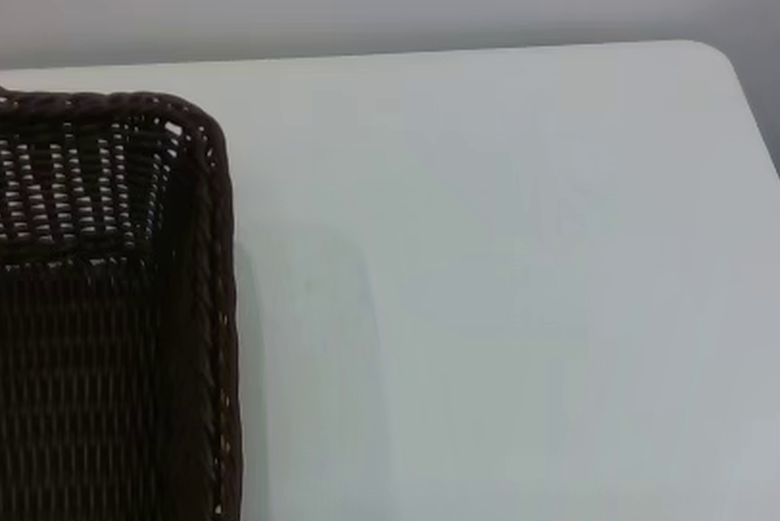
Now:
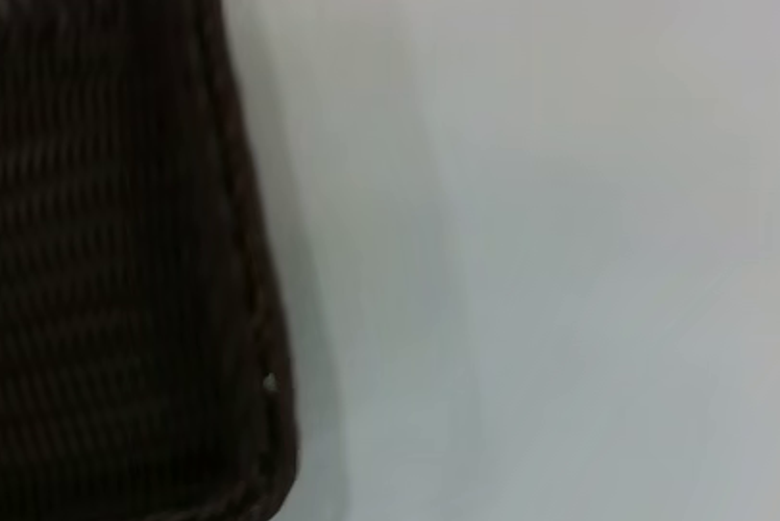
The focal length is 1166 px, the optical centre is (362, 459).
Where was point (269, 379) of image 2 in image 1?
[219, 508]
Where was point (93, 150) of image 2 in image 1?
[98, 355]
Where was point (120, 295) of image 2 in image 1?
[95, 467]
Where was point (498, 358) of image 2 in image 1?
out of view
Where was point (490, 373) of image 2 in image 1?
out of view
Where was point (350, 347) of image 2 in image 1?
out of view
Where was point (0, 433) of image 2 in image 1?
out of view
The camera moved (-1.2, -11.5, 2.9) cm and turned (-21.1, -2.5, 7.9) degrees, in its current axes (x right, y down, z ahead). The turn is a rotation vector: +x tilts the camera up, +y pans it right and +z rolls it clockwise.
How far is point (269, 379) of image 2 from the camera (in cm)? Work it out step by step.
In image 1: (219, 508)
Lens distortion: small
With the camera's turn undone = (219, 508) rotated by (21.1, 2.5, -7.9) degrees = (242, 84)
Shift in y = 84 - 379 = -295 px
Pixels from centre = 84 - 459 = -375 px
Depth = (focal length · move down - pixels from centre · move ahead) / shift = (1166 · (-11.5) - (-375) · 2.9) / (-295) = (-13409 - (-1087.5)) / (-295) = -12321.5 / (-295) = 41.8 cm
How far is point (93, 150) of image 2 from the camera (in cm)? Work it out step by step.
In image 1: (98, 355)
Lens distortion: small
With the camera's turn undone = (98, 355) rotated by (21.1, 2.5, -7.9) degrees = (83, -70)
Shift in y = -70 - 150 = -220 px
Pixels from centre = -70 - 459 = -529 px
Depth = (focal length · move down - pixels from centre · move ahead) / shift = (1166 · (-11.5) - (-529) · 2.9) / (-220) = (-13409 - (-1534.1)) / (-220) = -11874.9 / (-220) = 54.0 cm
